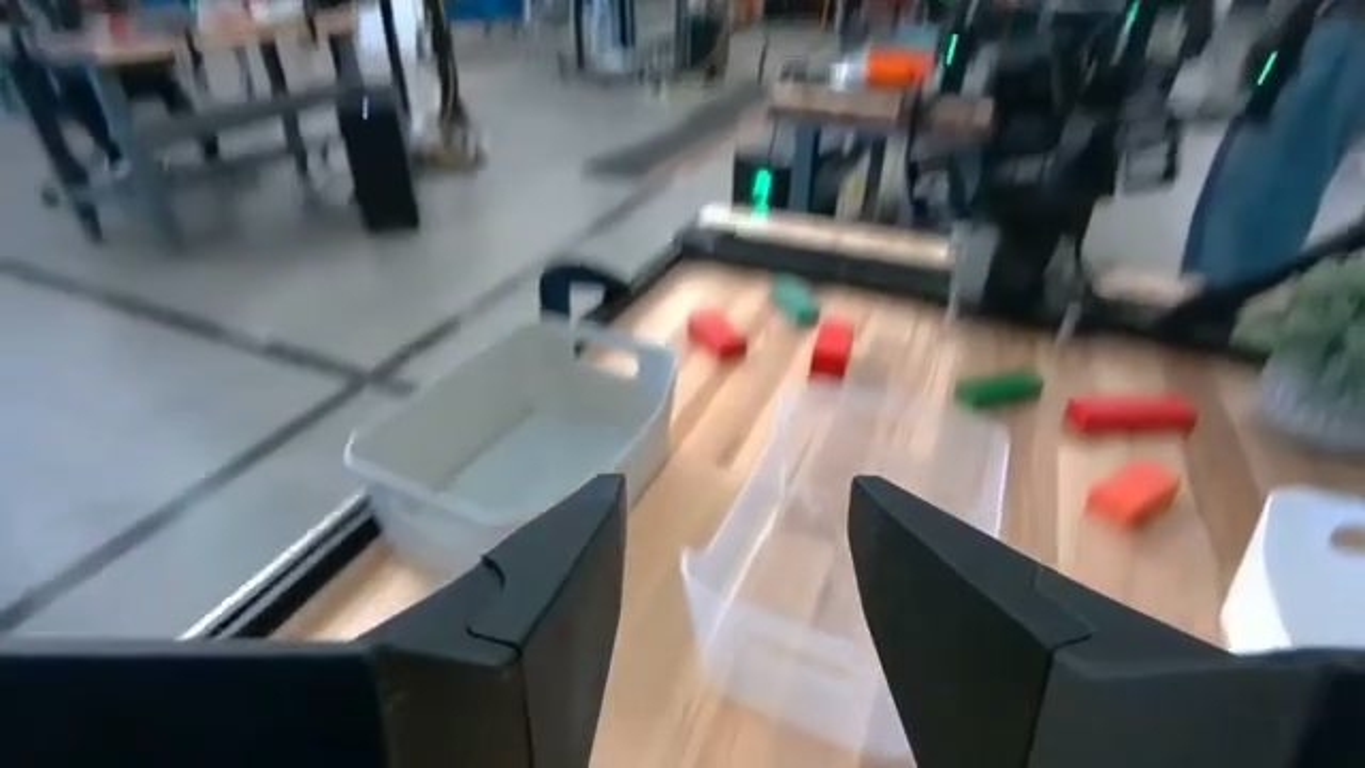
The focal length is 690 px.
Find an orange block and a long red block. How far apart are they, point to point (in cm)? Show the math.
Orange block: at (1131, 498), depth ≈ 46.0 cm
Long red block: at (1097, 414), depth ≈ 54.1 cm
Offset in the image plane ≈ 5.9 cm
Depth offset = 54.1 - 46.0 = 8.1 cm
Straight-line distance = √(offset in the image plane² + depth offset²) = √(5.9² + 8.1²) = 10.0 cm
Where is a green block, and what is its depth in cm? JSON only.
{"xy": [997, 391], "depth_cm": 57.1}
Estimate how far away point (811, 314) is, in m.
0.690
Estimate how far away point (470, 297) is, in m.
2.592
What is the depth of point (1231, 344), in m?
0.631
